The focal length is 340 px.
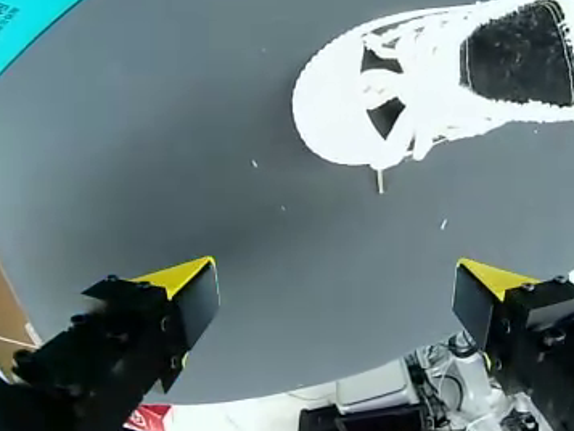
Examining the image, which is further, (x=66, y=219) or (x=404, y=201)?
(x=66, y=219)

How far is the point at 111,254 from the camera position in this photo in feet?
1.032

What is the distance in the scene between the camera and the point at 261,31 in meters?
0.235

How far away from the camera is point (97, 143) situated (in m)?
0.283

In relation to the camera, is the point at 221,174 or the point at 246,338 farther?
the point at 246,338

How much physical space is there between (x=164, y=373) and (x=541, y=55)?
0.682 ft

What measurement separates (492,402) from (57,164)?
49.66 inches

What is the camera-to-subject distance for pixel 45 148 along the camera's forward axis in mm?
295

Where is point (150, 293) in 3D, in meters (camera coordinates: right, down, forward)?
(-0.040, 0.024, 0.092)

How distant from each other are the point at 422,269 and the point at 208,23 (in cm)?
27.4

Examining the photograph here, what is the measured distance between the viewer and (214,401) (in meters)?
0.358

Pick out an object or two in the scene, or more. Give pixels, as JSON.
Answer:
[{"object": "white lace-up shoe", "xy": [430, 81]}]

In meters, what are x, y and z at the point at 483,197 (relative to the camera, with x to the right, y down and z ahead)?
(0.162, -0.010, 0.250)

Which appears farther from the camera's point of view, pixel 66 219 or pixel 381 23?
pixel 66 219

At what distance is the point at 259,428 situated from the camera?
1504mm

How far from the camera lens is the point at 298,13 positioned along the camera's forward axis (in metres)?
0.227

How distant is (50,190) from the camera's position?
12.12 inches

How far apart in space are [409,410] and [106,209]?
38.54 inches
